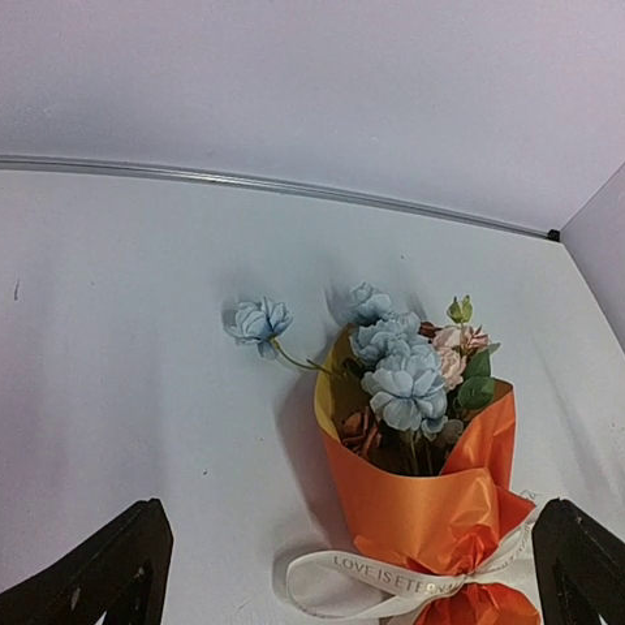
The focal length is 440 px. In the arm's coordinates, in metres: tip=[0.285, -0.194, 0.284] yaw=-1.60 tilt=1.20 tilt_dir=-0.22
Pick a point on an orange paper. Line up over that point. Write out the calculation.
Orange paper: at (439, 526)
Going straight down, the gripper lands at: (200, 581)
Offset right in the image ≈ 0.159 m
Offset up in the image ≈ 0.048 m
Image right, in the arm's axes = (cos(yaw), sin(yaw)) = (cos(-1.60), sin(-1.60)) = (-0.029, -1.000)
Image up, in the arm's axes = (-sin(yaw), cos(yaw)) = (1.000, -0.029)
Move = offset right * image right + offset up * image up = 0.159 * (-0.029, -1.000) + 0.048 * (1.000, -0.029) = (0.043, -0.160) m
Target = tip + move = (0.285, -0.194) + (0.043, -0.160) = (0.328, -0.354) m
Length of the move = sqrt(0.043^2 + (-0.160)^2) = 0.166 m
Lined up before the move (within 0.02 m)? 0.166 >= 0.02, so no
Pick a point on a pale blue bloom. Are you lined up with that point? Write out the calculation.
Pale blue bloom: at (259, 322)
Going straight down, the gripper lands at: (200, 581)
Offset right in the image ≈ 0.013 m
Offset up in the image ≈ 0.238 m
Image right, in the arm's axes = (cos(yaw), sin(yaw)) = (cos(-1.60), sin(-1.60)) = (-0.029, -1.000)
Image up, in the arm's axes = (-sin(yaw), cos(yaw)) = (1.000, -0.029)
Move = offset right * image right + offset up * image up = 0.013 * (-0.029, -1.000) + 0.238 * (1.000, -0.029) = (0.238, -0.020) m
Target = tip + move = (0.285, -0.194) + (0.238, -0.020) = (0.523, -0.214) m
Length of the move = sqrt(0.238^2 + (-0.020)^2) = 0.239 m
Lined up (within 0.02 m)? 0.239 >= 0.02, so no
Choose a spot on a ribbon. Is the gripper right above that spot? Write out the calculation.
Ribbon: at (408, 589)
Going straight down, the gripper lands at: (200, 581)
Offset right in the image ≈ 0.151 m
Offset up in the image ≈ 0.002 m
Image right, in the arm's axes = (cos(yaw), sin(yaw)) = (cos(-1.60), sin(-1.60)) = (-0.029, -1.000)
Image up, in the arm's axes = (-sin(yaw), cos(yaw)) = (1.000, -0.029)
Move = offset right * image right + offset up * image up = 0.151 * (-0.029, -1.000) + 0.002 * (1.000, -0.029) = (-0.002, -0.151) m
Target = tip + move = (0.285, -0.194) + (-0.002, -0.151) = (0.283, -0.345) m
Length of the move = sqrt((-0.002)^2 + (-0.151)^2) = 0.151 m
Lined up (within 0.02 m)? 0.151 >= 0.02, so no
